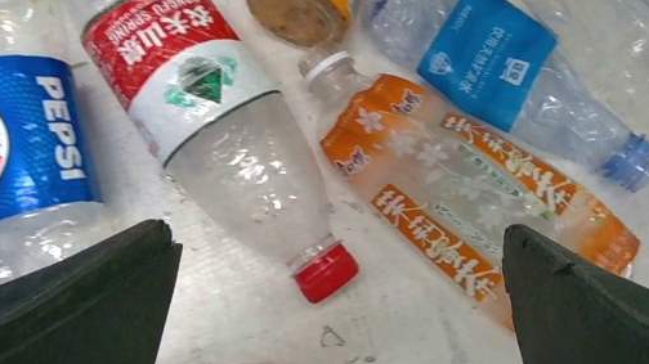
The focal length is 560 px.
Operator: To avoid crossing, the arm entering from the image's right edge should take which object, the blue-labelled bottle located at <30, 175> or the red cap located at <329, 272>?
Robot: the red cap
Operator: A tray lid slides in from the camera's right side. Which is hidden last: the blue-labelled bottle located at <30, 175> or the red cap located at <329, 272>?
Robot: the blue-labelled bottle
